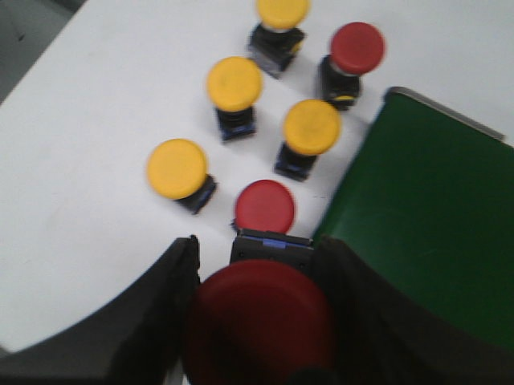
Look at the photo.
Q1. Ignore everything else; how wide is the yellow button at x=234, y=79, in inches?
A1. 1.4 in.

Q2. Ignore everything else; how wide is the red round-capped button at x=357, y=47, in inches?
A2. 1.4 in.

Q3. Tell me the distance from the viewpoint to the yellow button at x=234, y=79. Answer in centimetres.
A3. 25.7 cm.

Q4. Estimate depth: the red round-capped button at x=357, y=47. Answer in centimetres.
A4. 26.5 cm.

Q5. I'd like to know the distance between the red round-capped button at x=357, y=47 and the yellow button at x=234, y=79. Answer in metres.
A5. 0.085 m.

